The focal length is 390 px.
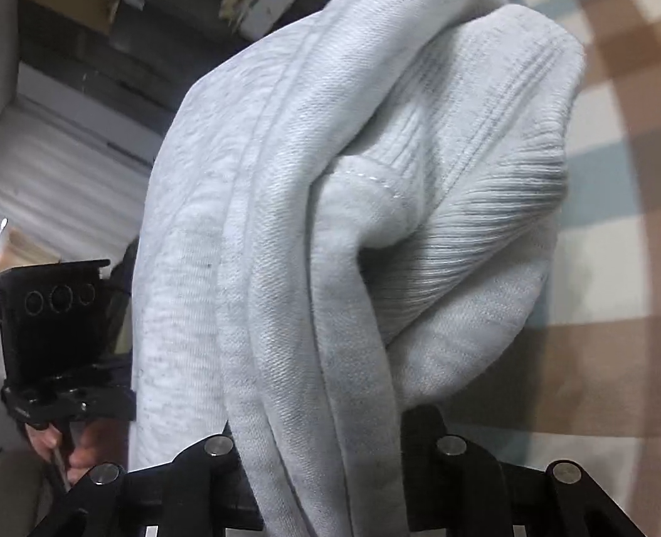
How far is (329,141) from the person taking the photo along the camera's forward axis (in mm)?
82

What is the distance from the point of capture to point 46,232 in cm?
267.2

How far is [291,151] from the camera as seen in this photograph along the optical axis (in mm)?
80

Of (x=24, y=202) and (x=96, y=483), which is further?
(x=24, y=202)

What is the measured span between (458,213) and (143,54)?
9.090 ft

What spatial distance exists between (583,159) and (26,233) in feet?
11.989

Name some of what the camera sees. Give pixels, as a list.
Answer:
- grey sweatshirt [323, 208]

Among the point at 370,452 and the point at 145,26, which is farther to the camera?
the point at 145,26

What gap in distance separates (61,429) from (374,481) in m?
0.238

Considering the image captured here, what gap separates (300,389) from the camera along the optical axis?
0.080 meters

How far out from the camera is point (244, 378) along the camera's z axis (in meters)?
0.086

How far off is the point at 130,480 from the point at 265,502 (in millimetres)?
34

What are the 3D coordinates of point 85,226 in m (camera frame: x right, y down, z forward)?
(-2.097, -0.351, 2.845)

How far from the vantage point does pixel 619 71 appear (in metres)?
0.198

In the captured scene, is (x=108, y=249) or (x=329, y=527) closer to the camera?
(x=329, y=527)

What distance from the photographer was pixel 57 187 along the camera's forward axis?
2.682 meters

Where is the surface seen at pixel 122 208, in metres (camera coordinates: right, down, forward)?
(-1.789, -0.511, 2.983)

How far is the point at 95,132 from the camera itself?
2701mm
